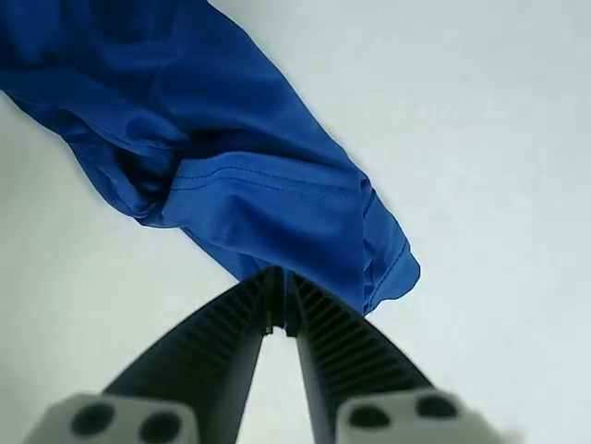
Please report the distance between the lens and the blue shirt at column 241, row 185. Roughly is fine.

245mm

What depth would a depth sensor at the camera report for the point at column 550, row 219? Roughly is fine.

319mm

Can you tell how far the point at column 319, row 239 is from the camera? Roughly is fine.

262mm

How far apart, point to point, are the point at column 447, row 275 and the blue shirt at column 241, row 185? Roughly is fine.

164mm

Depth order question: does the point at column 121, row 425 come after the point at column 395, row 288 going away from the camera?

no

